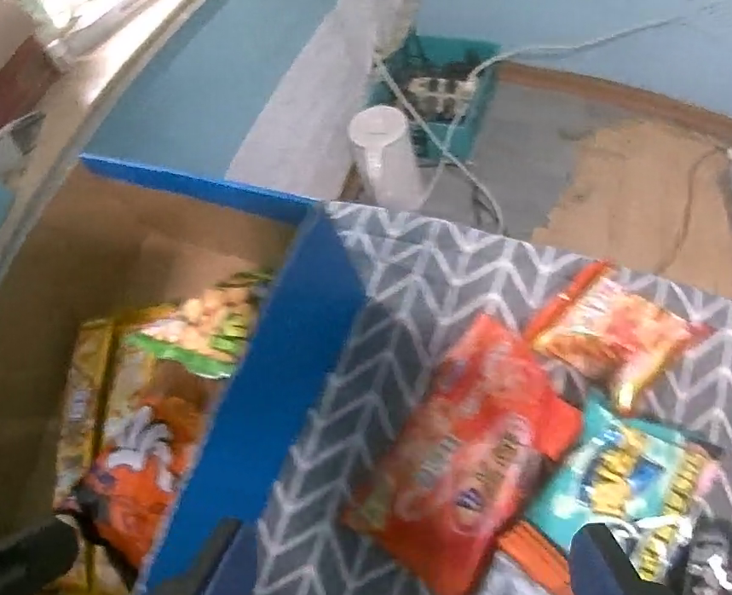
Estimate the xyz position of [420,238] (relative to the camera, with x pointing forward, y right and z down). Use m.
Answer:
(0.372, 0.038, -0.042)

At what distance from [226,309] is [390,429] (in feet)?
0.408

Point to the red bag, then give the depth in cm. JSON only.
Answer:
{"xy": [469, 459], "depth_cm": 27.4}

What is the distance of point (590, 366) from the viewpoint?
0.286 metres

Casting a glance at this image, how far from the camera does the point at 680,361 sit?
0.291 m

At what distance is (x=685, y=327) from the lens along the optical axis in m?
0.254

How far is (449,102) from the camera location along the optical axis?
1250 mm

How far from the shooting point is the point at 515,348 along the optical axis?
29.1cm

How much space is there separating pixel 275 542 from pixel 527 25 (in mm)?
1312

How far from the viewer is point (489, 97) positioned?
4.398 ft

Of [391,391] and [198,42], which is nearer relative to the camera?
[391,391]

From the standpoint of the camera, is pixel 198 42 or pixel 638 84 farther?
pixel 638 84

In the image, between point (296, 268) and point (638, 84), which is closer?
point (296, 268)

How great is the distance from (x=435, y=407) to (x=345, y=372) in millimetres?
74

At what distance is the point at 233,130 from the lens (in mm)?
832

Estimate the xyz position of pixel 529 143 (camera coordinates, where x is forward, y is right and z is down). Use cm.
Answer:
(125.9, 40.2, -40.4)

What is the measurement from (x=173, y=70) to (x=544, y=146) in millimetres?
923

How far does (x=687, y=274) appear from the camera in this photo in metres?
1.019
